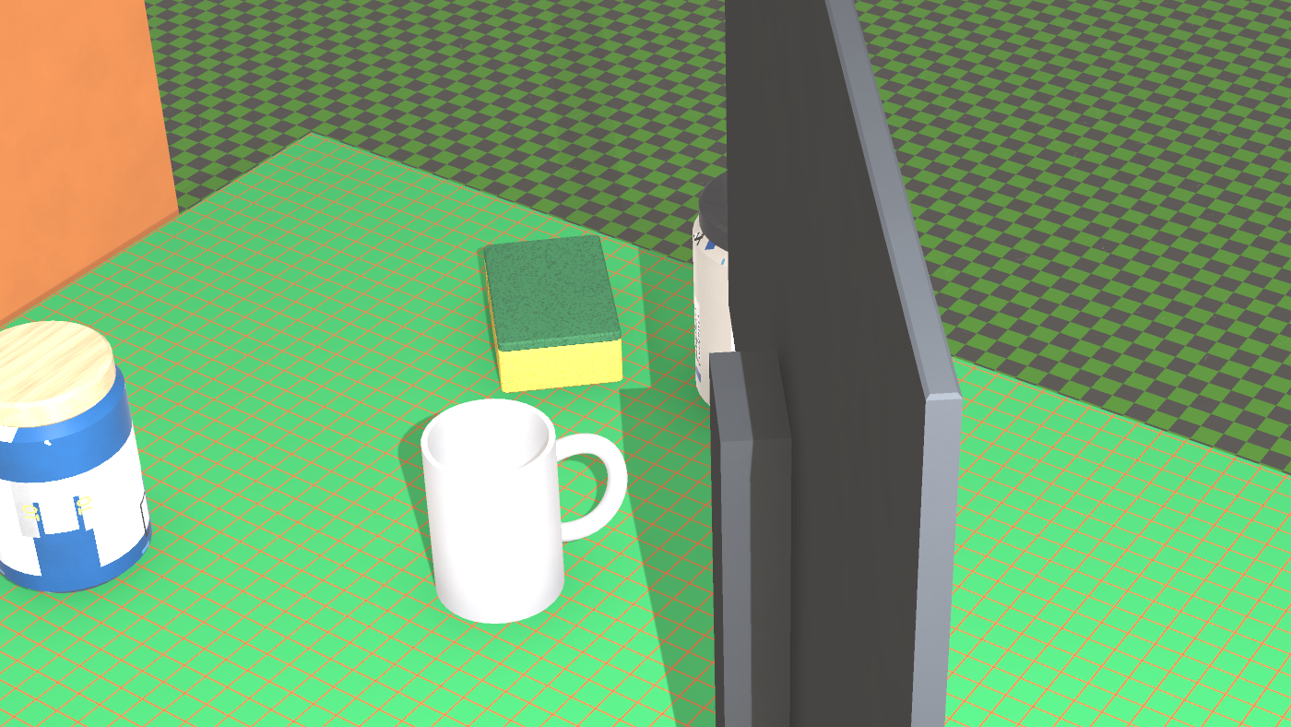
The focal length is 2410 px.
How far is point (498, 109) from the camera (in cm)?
316.7
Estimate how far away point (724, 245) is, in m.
1.26
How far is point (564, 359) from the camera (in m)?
1.34
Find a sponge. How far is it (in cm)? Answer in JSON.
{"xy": [552, 314], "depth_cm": 135.7}
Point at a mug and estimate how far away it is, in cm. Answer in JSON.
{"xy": [507, 512], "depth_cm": 115.6}
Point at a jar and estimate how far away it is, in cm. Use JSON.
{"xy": [66, 461], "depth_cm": 117.3}
